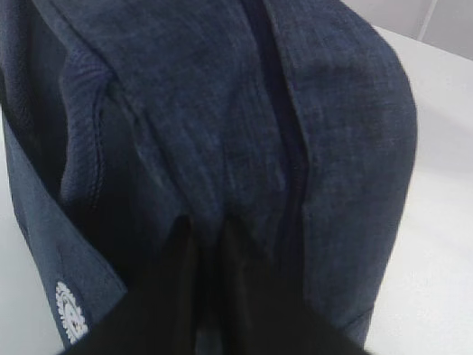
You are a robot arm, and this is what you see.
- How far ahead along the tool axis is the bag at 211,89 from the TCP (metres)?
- Roughly 0.009 m ahead of the tips.
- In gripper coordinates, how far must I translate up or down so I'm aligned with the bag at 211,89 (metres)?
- It's 0.043 m up.
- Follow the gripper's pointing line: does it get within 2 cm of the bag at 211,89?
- No.
